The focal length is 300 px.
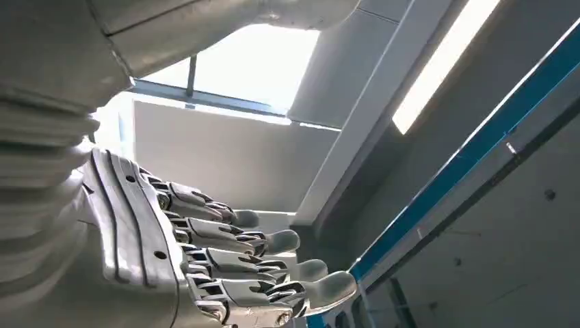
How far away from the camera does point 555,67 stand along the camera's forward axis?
4.234 feet

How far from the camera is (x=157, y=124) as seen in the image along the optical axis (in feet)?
11.18

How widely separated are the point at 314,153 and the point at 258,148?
767mm

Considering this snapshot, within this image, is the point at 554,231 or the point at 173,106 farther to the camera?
the point at 173,106

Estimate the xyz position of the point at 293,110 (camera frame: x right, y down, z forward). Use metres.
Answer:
(0.036, -0.660, 3.515)

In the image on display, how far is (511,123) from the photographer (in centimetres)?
149.6

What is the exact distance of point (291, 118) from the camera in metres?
3.61

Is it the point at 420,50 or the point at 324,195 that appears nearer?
the point at 420,50

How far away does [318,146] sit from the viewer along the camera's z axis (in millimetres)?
4010

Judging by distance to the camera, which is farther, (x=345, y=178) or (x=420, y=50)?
(x=345, y=178)

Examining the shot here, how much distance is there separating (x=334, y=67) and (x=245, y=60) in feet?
3.10

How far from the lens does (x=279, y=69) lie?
328.6cm

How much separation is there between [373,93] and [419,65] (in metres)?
0.56

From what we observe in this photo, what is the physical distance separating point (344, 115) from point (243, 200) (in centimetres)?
207.3

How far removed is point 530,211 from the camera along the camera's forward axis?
7.495 feet

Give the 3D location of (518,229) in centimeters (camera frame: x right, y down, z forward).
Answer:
(184.2, 51.9, 237.3)

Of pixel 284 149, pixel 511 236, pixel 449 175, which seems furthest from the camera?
pixel 284 149

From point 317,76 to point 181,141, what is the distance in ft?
5.93

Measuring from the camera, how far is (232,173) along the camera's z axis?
4.15 metres

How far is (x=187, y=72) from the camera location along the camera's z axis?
3.21m

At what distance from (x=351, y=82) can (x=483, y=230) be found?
196.3cm

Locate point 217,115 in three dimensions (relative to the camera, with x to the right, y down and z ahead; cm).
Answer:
(-84.8, -59.3, 344.6)

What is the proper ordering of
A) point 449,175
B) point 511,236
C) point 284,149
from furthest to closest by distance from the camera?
1. point 284,149
2. point 511,236
3. point 449,175
